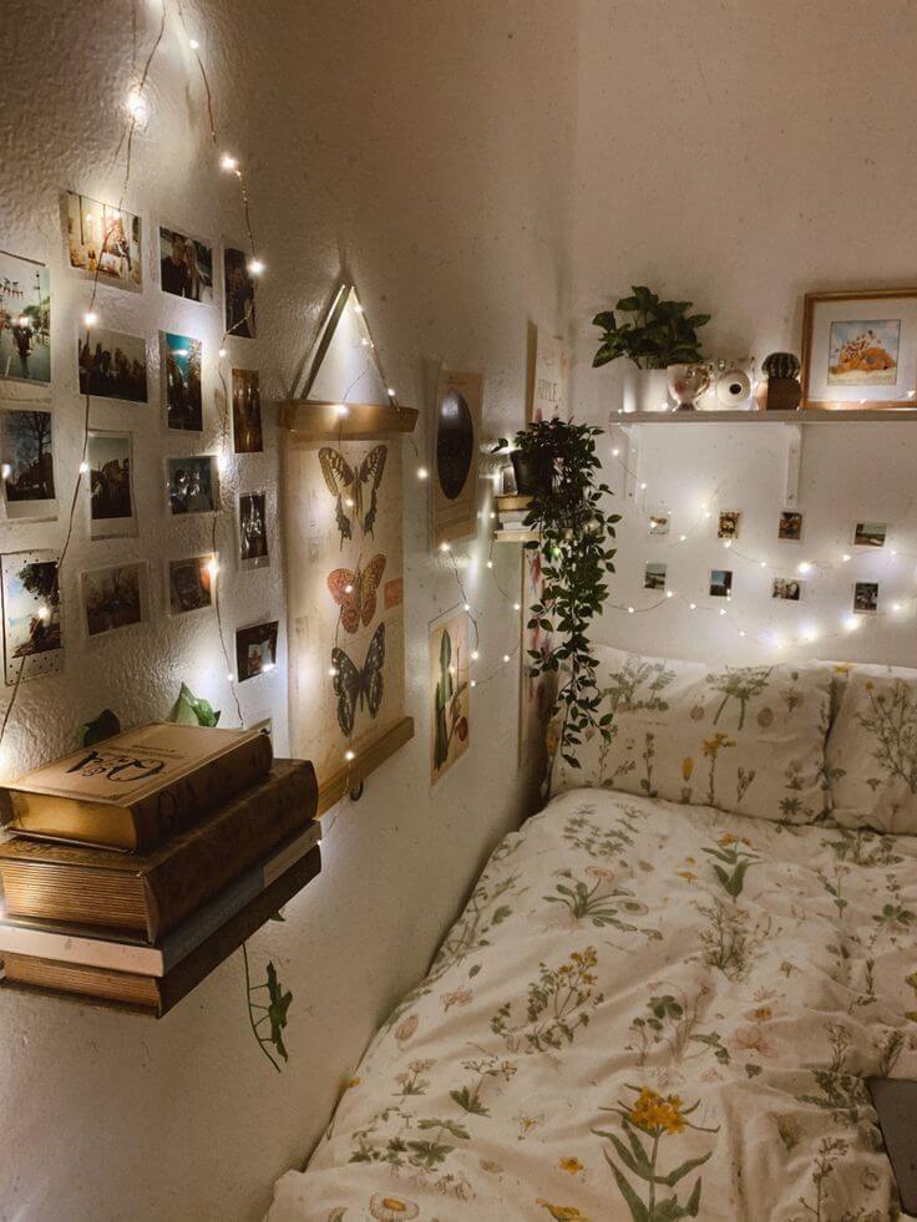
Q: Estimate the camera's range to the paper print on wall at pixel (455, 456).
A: The paper print on wall at pixel (455, 456) sits about 203 centimeters away.
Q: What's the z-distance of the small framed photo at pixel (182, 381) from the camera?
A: It's 129 centimeters away.
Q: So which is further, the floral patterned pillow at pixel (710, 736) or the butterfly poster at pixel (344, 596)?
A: The floral patterned pillow is the more distant one.
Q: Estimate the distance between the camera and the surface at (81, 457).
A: It's 118 centimeters away.
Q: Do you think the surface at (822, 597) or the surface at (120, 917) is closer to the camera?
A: It looks like the surface at (120, 917) is nearer.
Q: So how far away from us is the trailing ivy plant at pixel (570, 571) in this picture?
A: Approximately 237 centimeters.
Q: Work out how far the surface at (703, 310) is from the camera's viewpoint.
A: That's 271 centimeters.
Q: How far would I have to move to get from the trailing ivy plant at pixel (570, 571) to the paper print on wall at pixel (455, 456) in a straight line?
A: Around 44 centimeters, point to point.
